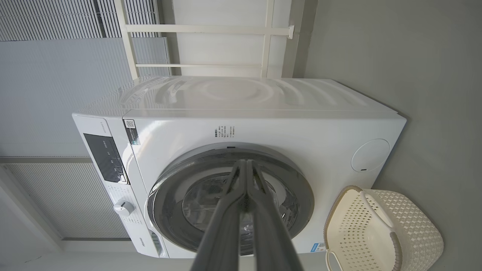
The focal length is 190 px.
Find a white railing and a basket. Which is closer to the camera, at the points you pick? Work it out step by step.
White railing: pixel (268, 31), depth ≈ 100.5 cm
Basket: pixel (377, 243), depth ≈ 55.7 cm
Comparison: 55.7 < 100.5
Answer: basket
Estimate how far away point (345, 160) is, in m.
0.477
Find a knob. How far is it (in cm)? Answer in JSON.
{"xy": [122, 207], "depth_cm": 51.3}
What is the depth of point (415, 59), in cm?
42.4
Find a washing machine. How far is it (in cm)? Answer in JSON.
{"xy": [170, 130], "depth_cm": 40.9}
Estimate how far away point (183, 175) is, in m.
0.436
